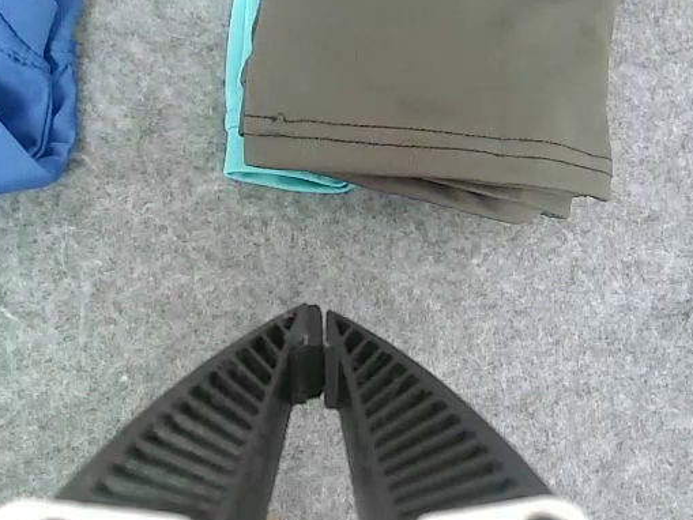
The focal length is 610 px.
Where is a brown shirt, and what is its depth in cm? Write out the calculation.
Location: (436, 34)
Edge pixels: (229, 33), (609, 63)
Apparent size = sqrt((609 - 229)^2 + (63 - 33)^2) = 381 px
Real size ≈ 16.1 cm
Depth = focal length * real size / apparent size = 610 * 16.1 / 381 = 25.8 cm
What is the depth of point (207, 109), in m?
0.258
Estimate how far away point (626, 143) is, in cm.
30.9
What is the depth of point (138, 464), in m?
0.084
